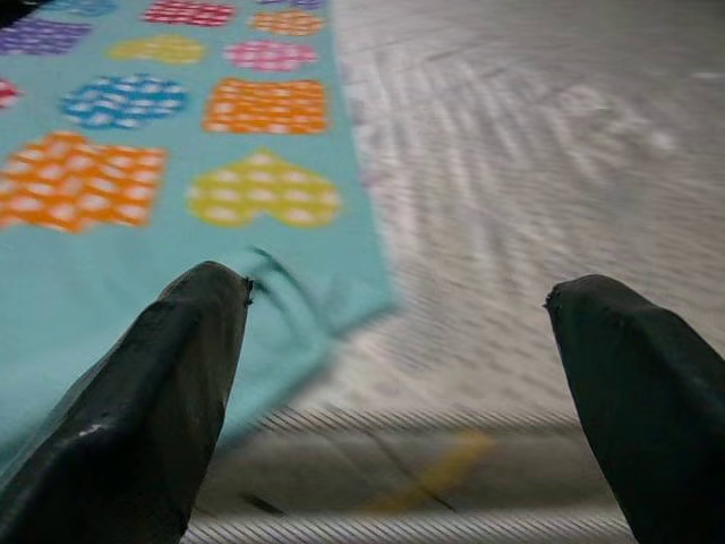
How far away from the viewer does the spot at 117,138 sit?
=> 45 centimetres
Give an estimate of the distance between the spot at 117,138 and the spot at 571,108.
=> 57 centimetres
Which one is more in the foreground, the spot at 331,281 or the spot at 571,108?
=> the spot at 331,281
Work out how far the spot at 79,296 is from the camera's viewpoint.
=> 30 centimetres
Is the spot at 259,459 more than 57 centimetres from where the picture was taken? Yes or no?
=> no
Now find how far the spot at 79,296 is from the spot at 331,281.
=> 17 centimetres
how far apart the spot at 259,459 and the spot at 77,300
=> 16 centimetres
